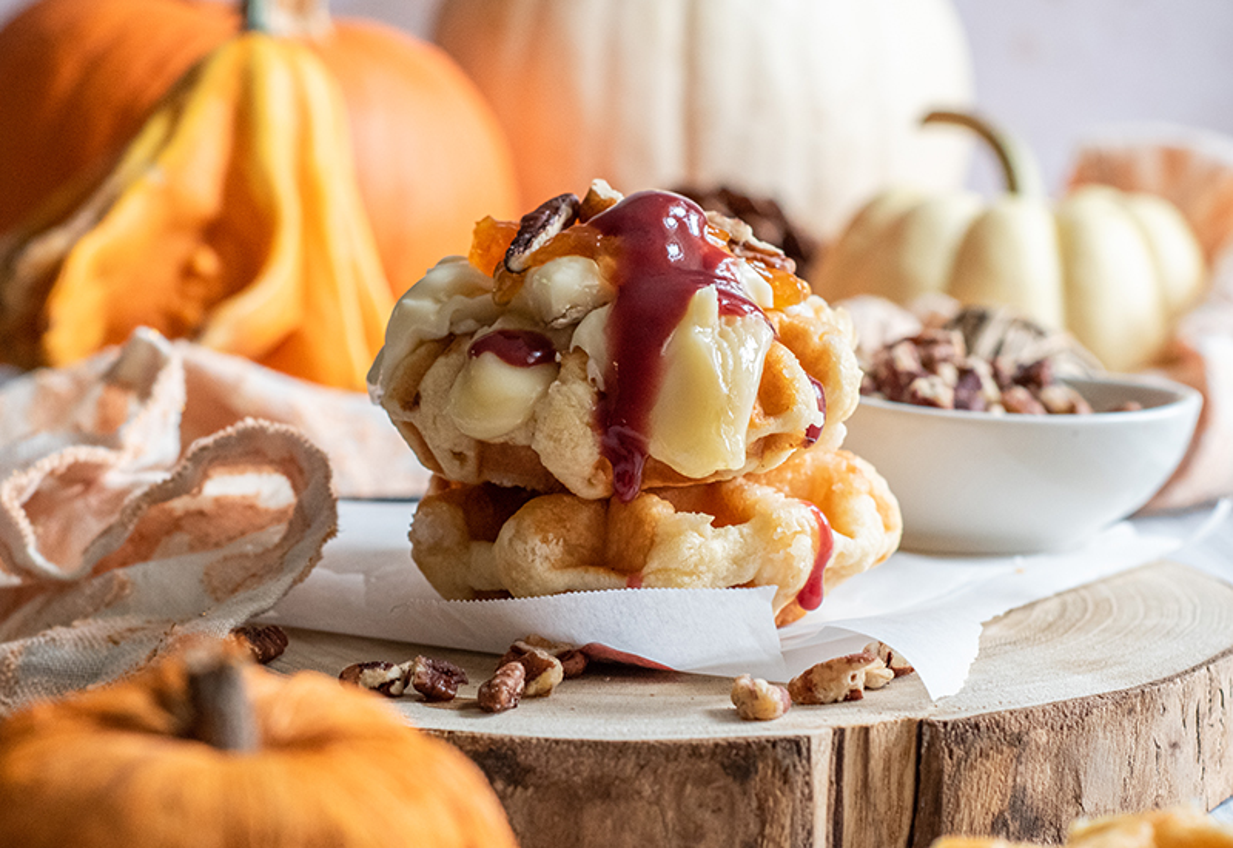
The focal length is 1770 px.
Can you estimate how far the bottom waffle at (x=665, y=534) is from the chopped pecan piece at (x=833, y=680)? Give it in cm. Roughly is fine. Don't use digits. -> four centimetres
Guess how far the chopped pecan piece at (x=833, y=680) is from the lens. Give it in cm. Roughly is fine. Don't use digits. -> thirty-two centimetres
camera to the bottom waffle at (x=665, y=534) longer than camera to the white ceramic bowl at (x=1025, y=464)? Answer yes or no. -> no
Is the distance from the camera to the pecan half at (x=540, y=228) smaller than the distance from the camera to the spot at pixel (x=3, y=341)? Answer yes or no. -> yes
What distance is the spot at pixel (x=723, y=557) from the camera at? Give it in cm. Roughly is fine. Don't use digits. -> thirty-four centimetres
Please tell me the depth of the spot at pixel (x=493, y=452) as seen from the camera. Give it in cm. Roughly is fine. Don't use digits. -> thirty-five centimetres
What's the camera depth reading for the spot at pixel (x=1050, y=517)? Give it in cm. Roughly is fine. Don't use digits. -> forty-two centimetres
